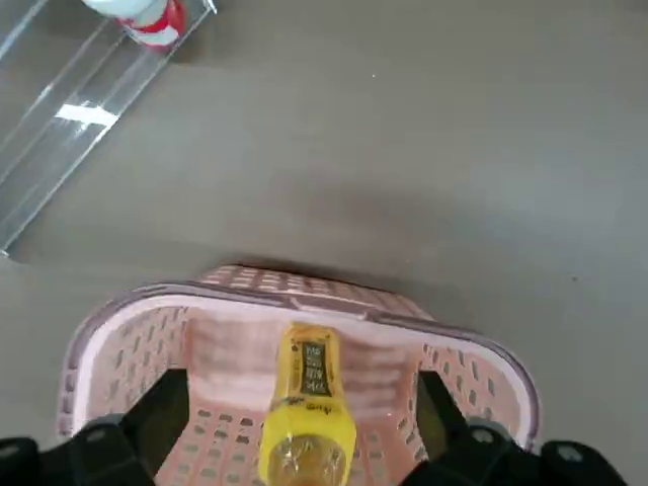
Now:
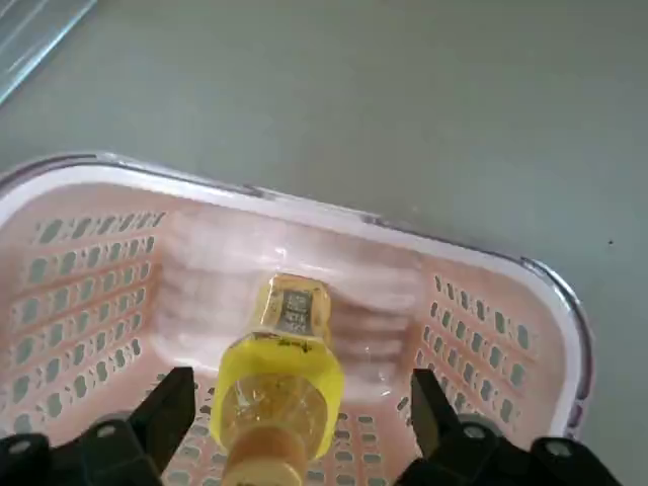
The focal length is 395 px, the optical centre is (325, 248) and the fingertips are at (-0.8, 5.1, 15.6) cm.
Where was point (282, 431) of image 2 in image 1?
[316, 482]
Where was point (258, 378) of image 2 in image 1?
[294, 439]
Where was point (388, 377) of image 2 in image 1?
[390, 401]
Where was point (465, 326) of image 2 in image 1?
[450, 366]
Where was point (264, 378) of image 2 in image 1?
[299, 438]
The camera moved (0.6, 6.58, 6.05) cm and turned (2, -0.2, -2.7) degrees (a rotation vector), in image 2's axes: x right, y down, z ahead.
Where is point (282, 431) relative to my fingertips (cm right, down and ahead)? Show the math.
In image 1: (316, 482)
Lens distortion: small
With the camera's turn undone = (316, 482) rotated by (-2, 0.2, 2.7) degrees = (306, 500)
Parallax in y = 500 - 431 = 69 px
Pixels from centre = 500 - 248 = 252 px
Depth = (focal length · move down - pixels from centre · move ahead) / parallax = (395 · 6.58 - 252 · 6.05) / 69 = (2599.1 - 1524.6) / 69 = 1074.5 / 69 = 15.6 cm
Right of the camera = (x - centre x) · depth / focal length = (282 - 325) · 15.6 / 395 = -1.7 cm
Down from the camera = (y - centre y) · depth / focal length = (431 - 248) · 15.6 / 395 = 7.2 cm
From the fingertips = (right, down, depth) - fingertips = (-1.7, 7.2, 15.6) - (-0.8, 5.1, 15.6) = (-0.9, 2.1, 0.0) cm
Would the fingertips close on that exact spot? no
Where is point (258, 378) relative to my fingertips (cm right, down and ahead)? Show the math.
In image 1: (294, 439)
Lens distortion: small
With the camera's turn undone = (294, 439) rotated by (-2, 0.2, 2.7) degrees = (285, 455)
Parallax in y = 455 - 378 = 77 px
Pixels from centre = 455 - 248 = 207 px
Depth = (focal length · move down - pixels from centre · move ahead) / parallax = (395 · 6.58 - 207 · 6.05) / 77 = (2599.1 - 1252.35) / 77 = 1346.75 / 77 = 17.5 cm
Right of the camera = (x - centre x) · depth / focal length = (258 - 325) · 17.5 / 395 = -3.0 cm
Down from the camera = (y - centre y) · depth / focal length = (378 - 248) · 17.5 / 395 = 5.8 cm
From the fingertips = (right, down, depth) - fingertips = (-3.0, 5.8, 17.5) - (-0.8, 5.1, 15.6) = (-2.2, 0.7, 1.9) cm
Would the fingertips close on that exact spot? no
